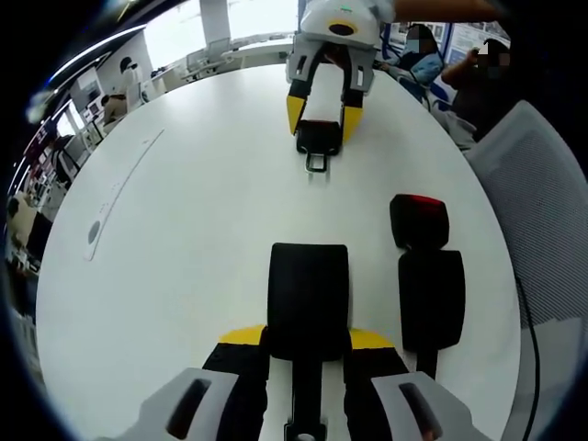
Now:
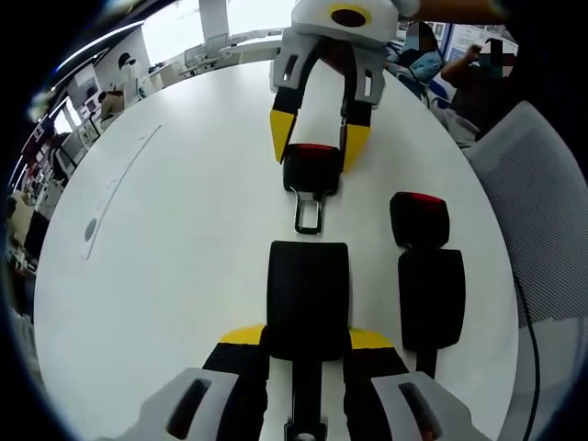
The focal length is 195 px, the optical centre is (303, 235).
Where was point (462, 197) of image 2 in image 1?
[462, 198]
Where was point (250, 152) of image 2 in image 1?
[252, 156]
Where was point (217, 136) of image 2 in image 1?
[219, 140]
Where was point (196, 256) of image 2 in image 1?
[198, 258]
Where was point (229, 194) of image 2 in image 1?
[231, 197]
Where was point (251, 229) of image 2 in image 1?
[252, 231]
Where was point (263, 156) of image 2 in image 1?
[264, 160]
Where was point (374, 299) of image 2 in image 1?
[374, 300]
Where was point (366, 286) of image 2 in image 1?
[365, 286]
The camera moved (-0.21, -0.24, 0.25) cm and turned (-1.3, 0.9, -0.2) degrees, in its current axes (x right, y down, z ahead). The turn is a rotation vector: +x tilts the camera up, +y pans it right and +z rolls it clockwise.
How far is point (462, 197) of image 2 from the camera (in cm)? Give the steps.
Match in image 1: (462, 198)
Lens distortion: too large to triangulate
Depth by eye ≈ 18.7 cm
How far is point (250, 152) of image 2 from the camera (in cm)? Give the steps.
Match in image 1: (252, 156)
Lens distortion: too large to triangulate
Depth by eye ≈ 21.0 cm
